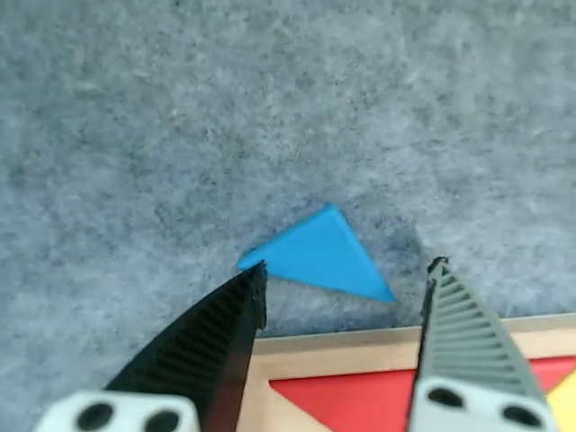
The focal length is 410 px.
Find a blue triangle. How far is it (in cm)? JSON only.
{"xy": [310, 255], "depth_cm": 11.7}
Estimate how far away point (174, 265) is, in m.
0.13
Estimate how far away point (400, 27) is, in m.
0.11
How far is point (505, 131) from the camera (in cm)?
11.7
